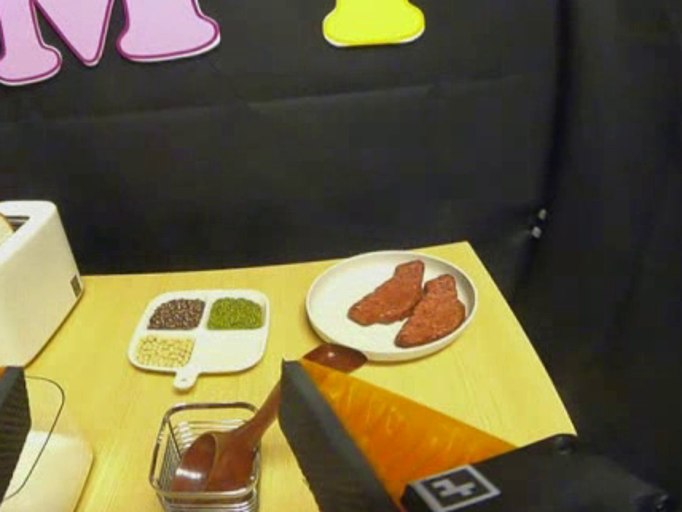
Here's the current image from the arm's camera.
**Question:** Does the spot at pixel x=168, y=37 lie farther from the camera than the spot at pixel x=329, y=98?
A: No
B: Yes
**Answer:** A: No

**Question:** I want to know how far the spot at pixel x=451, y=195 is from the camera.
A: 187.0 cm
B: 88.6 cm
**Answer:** B: 88.6 cm

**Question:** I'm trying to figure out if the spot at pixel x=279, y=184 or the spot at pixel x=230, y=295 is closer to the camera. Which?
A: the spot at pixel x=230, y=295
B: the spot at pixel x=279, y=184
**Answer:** A: the spot at pixel x=230, y=295

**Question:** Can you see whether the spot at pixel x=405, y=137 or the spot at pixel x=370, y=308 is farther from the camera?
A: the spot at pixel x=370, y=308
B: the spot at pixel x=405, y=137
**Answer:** B: the spot at pixel x=405, y=137

